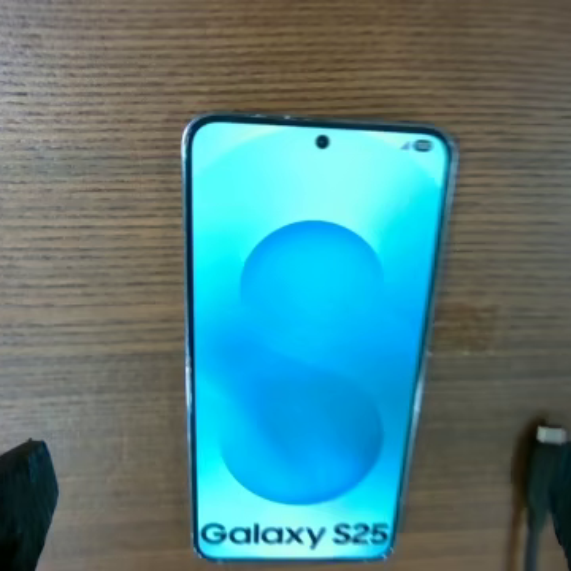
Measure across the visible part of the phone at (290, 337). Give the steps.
Physical span ≈ 6.9 cm
Opposite edges: (186, 337), (425, 337)
Span in pixels = 425 - 186 = 239 px
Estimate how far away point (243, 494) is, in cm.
16.5
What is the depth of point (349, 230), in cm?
14.0
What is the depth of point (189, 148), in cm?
13.0
